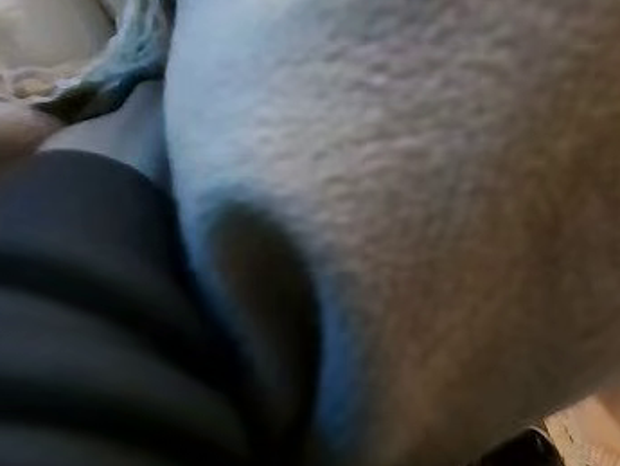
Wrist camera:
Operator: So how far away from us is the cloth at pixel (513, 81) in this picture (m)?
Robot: 0.053 meters
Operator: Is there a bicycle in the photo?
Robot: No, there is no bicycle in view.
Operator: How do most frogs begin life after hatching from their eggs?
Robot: Most frogs begin life as tadpoles that swim in water.
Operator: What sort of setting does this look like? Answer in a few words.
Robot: Indoors, close up against fabric
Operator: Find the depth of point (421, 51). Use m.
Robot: 0.055 meters
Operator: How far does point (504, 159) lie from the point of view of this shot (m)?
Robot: 0.055 meters
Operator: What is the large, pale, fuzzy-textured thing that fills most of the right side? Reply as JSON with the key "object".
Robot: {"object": "fuzzy fabric"}
